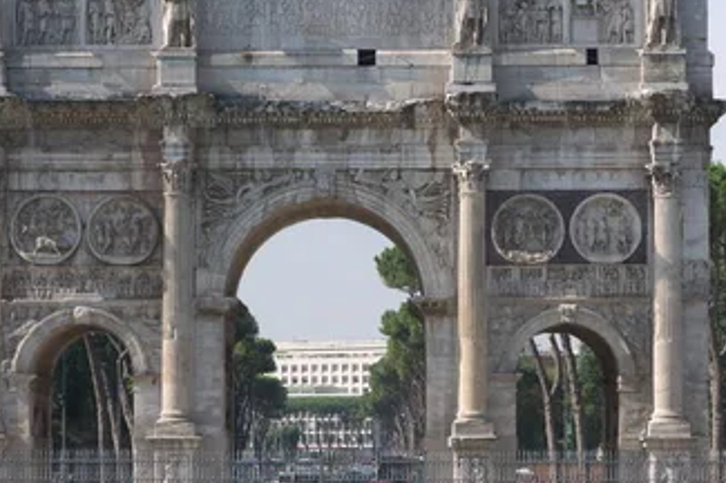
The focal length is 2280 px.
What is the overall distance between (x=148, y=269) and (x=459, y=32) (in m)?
6.71

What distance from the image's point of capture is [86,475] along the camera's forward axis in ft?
129

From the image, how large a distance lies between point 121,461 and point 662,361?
30.3ft

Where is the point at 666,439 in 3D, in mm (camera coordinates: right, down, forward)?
(5057, 3291, 38224)

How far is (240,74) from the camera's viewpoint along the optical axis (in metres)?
39.3

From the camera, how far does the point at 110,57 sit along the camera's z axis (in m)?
39.5

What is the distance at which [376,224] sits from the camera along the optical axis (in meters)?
40.6

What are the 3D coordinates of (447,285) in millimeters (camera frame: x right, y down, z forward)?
(1452, 745, 39122)

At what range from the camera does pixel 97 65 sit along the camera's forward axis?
129ft

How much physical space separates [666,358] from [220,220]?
313 inches

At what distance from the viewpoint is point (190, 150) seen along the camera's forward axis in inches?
1527

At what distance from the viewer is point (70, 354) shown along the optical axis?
7696 centimetres

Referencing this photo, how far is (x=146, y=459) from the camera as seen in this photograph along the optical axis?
38.5m

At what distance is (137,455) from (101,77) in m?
6.56

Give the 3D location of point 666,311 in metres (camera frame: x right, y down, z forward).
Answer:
(5.13, 1.19, 38.73)

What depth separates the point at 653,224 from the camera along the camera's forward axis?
39.1 meters

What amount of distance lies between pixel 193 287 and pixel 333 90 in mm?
4166

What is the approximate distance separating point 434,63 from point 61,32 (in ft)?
21.5
